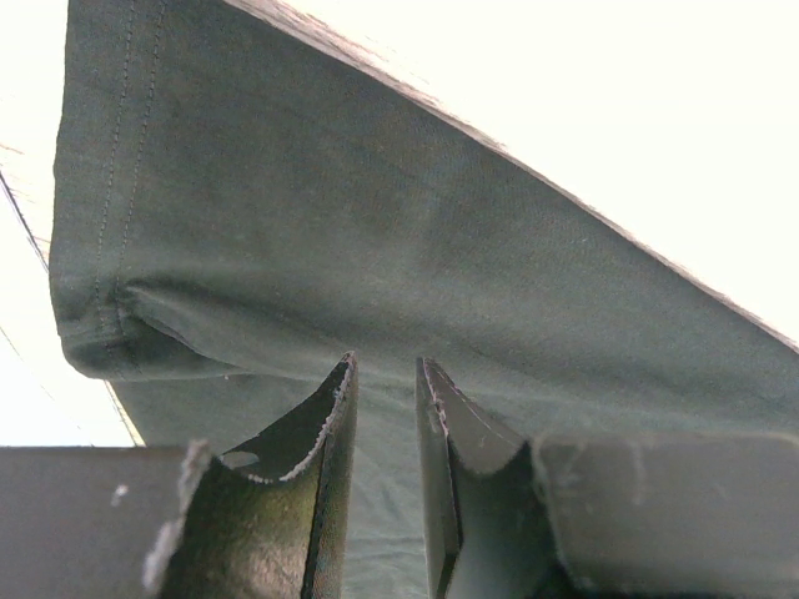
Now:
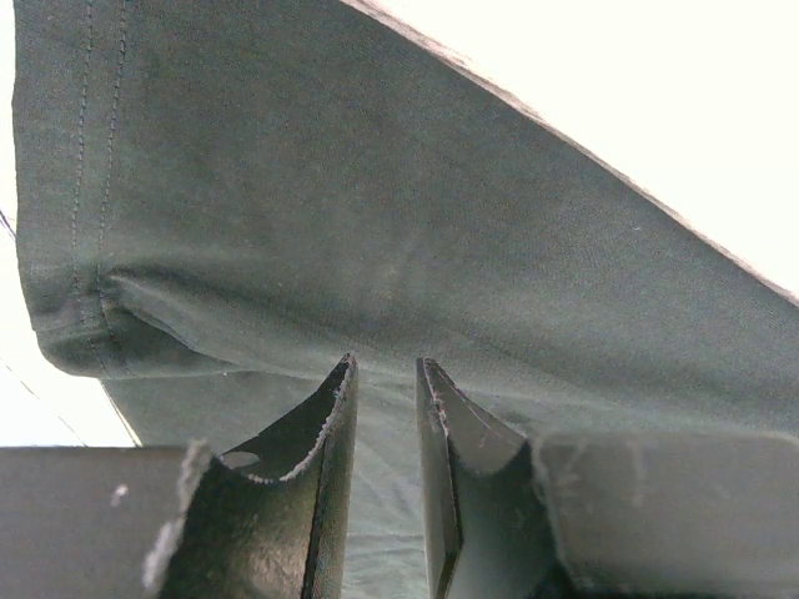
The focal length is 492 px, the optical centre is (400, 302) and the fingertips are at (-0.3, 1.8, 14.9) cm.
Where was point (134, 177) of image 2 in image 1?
[154, 200]
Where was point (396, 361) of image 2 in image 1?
[381, 362]
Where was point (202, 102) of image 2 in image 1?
[214, 137]
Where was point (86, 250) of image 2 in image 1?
[108, 263]
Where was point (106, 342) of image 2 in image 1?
[121, 347]
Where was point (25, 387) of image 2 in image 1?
[43, 389]
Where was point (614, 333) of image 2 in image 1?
[574, 333]
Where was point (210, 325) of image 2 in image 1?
[215, 330]
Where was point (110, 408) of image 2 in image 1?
[115, 410]
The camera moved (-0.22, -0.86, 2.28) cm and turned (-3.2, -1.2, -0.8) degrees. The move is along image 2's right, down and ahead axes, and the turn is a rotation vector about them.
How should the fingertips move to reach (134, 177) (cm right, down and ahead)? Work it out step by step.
Match in image 1: (154, 200)
Lens distortion: small
With the camera's turn undone = (154, 200) rotated by (3.2, 1.2, 0.8) degrees = (165, 169)
Shift in x = 165 - 134 = 31 px
Pixels from centre = 165 - 400 = -235 px
Depth = (focal length * move right - pixels from centre * move ahead) / shift = (492 * (-0.22) - (-235) * 2.28) / 31 = (-108.24 - (-535.8)) / 31 = 427.56 / 31 = 13.8 cm
Right of the camera = (x - centre x) * depth / focal length = (134 - 400) * 13.8 / 492 = -7.5 cm
Down from the camera = (y - centre y) * depth / focal length = (177 - 302) * 13.8 / 492 = -3.5 cm
Offset = (right, down, depth) - fingertips = (-7.5, -3.5, 13.8) - (-0.3, 1.8, 14.9) = (-7.2, -5.3, -1.1) cm
If I closed now, would that point be between the fingertips? no
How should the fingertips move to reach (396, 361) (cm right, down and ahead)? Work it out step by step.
Match in image 1: (381, 362)
Lens distortion: small
With the camera's turn undone = (381, 362) rotated by (3.2, 1.2, 0.8) degrees = (391, 334)
Shift in y = 334 - 361 = -27 px
Pixels from centre = 334 - 302 = 32 px
Depth = (focal length * move down - pixels from centre * move ahead) / shift = (492 * (-0.86) - 32 * 2.28) / (-27) = (-423.12 - 72.96) / (-27) = -496.08 / (-27) = 18.4 cm
Right of the camera = (x - centre x) * depth / focal length = (396 - 400) * 18.4 / 492 = -0.1 cm
Down from the camera = (y - centre y) * depth / focal length = (361 - 302) * 18.4 / 492 = 2.2 cm
Offset = (right, down, depth) - fingertips = (-0.1, 2.2, 18.4) - (-0.3, 1.8, 14.9) = (0.2, 0.4, 3.5) cm
If I closed now, would that point be between the fingertips? no
